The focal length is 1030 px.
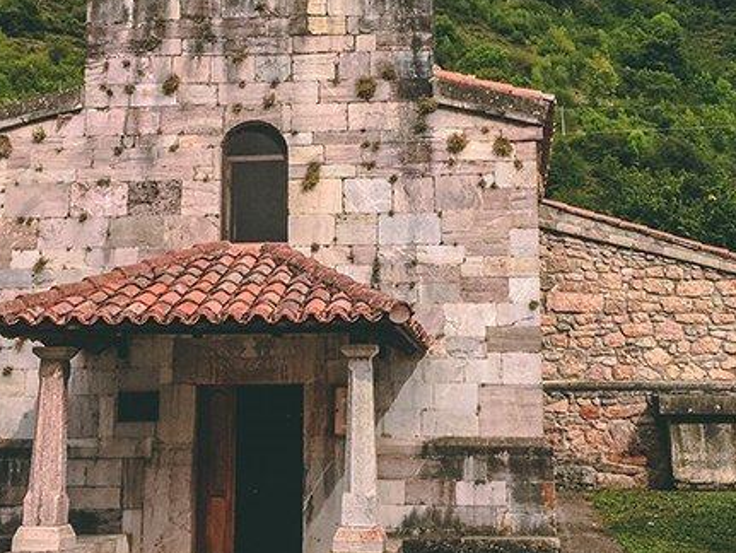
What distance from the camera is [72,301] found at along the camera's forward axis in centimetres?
928

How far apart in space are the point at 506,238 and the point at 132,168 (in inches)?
162

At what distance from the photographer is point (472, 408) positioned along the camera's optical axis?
10.6 meters

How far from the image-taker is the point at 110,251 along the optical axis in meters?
11.2

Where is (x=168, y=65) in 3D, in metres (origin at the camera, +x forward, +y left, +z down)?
(11.33, 2.22, -2.34)

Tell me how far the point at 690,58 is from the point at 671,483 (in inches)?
1829

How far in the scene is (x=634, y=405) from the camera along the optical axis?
1478 centimetres

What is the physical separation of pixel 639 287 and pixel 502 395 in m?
5.12

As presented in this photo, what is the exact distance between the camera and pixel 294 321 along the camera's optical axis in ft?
28.8

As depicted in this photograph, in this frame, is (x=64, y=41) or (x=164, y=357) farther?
(x=64, y=41)

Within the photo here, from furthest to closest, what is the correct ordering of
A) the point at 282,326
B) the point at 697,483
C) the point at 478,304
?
the point at 697,483 → the point at 478,304 → the point at 282,326

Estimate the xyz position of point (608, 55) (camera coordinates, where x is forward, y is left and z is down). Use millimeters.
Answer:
(56848, -13545, -12420)

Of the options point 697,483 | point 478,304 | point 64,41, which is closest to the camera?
point 478,304

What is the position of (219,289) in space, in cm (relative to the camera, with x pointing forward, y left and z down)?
(942, 134, 11)

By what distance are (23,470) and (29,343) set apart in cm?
130

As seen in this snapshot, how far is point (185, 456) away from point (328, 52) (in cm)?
452

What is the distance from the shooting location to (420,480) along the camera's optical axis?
10.5 meters

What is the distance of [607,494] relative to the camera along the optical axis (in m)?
14.2

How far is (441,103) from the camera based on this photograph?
36.1 ft

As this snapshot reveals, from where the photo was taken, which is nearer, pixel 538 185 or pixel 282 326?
pixel 282 326

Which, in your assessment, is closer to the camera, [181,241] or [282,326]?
[282,326]

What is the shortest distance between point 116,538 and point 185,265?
276cm

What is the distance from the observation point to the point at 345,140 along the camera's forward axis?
36.3 ft
